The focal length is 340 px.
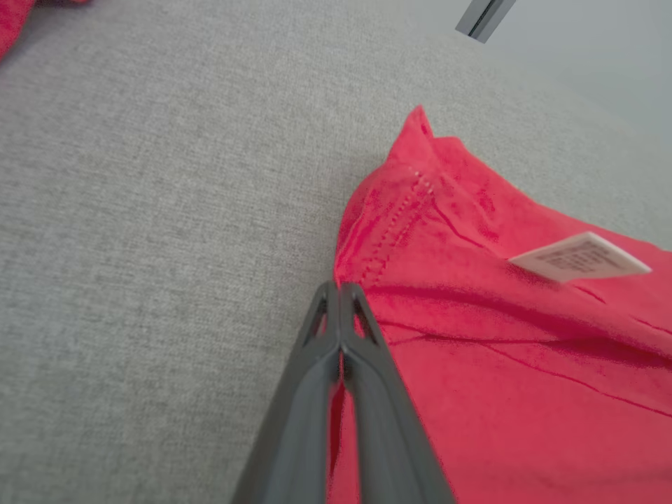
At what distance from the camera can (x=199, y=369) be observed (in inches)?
4.25

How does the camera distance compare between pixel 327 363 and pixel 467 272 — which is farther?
pixel 467 272

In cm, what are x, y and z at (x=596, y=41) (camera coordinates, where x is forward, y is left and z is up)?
(60.3, -47.2, 38.4)

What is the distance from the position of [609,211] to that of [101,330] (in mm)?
295

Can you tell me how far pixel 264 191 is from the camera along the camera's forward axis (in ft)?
0.472

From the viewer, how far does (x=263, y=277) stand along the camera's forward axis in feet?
0.416

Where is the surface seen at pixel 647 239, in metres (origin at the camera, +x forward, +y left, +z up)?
(0.229, -0.220, 0.010)

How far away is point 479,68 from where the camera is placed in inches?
11.06

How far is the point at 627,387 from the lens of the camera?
15.4 centimetres

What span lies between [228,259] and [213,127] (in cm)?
6.4

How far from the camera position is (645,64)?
618 millimetres

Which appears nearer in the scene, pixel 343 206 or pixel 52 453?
pixel 52 453

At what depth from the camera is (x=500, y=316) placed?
144mm

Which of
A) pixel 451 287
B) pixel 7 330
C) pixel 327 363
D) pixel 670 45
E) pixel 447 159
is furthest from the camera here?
pixel 670 45

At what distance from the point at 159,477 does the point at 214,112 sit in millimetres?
141

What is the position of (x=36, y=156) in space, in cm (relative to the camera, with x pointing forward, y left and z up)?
(12.2, 10.6, 3.4)

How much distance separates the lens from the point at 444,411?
0.118 meters

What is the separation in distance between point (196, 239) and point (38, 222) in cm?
4.9

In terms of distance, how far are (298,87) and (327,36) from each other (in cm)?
6.6

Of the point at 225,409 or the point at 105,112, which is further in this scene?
the point at 105,112

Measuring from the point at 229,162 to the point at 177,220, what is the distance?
34 millimetres

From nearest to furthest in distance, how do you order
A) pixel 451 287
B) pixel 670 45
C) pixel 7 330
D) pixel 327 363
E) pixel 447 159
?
pixel 327 363 < pixel 7 330 < pixel 451 287 < pixel 447 159 < pixel 670 45

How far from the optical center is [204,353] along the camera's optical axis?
11.0 cm
